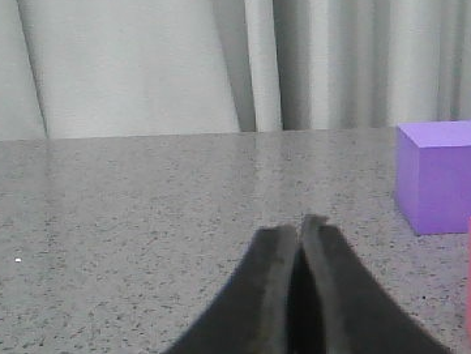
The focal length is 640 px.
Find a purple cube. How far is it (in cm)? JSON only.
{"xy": [455, 162], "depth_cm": 40.4}
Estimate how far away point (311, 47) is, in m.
0.67
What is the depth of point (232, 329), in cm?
7.9
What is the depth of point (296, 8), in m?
0.67
